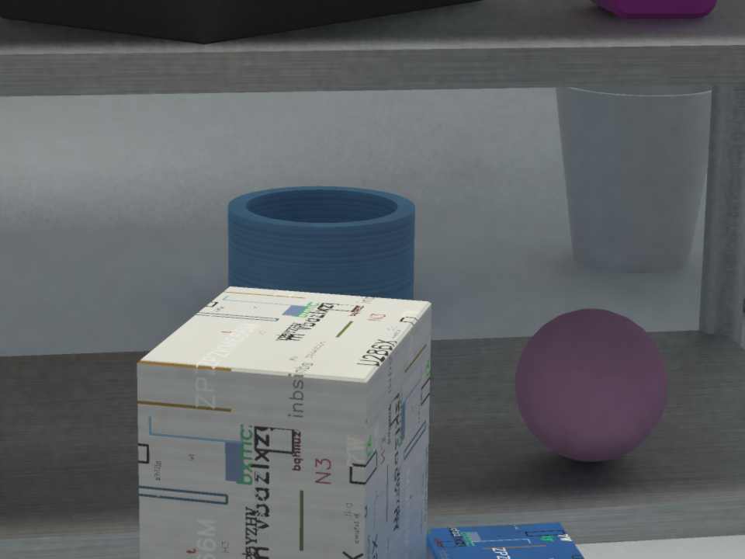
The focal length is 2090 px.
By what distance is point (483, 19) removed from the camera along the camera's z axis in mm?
756

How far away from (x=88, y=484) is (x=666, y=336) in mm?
309

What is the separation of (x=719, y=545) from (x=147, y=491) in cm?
26.1

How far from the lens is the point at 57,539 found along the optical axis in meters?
0.701

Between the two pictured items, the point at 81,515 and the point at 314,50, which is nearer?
the point at 314,50

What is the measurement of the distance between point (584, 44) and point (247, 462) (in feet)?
0.730

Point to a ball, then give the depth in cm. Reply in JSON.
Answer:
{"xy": [591, 385], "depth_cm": 74.9}

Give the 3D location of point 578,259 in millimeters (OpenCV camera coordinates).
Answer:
(111, -11, 1128)

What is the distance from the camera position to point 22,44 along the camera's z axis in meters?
0.679

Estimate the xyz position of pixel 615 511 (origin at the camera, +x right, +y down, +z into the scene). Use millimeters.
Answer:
(85, 82, 735)

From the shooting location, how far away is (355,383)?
532 mm

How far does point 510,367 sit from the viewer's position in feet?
2.937

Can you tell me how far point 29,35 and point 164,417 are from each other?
20.2cm

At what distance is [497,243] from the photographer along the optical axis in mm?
1171

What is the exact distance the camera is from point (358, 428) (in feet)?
1.756

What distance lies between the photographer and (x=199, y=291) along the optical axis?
1.062m

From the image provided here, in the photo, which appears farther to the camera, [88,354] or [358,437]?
[88,354]

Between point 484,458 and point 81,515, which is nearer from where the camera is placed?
point 81,515
